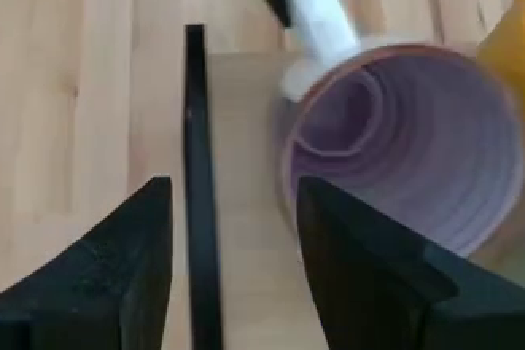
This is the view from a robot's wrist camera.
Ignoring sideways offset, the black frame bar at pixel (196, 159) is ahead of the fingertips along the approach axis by 13 cm.
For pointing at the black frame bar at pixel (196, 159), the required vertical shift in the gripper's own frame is down.
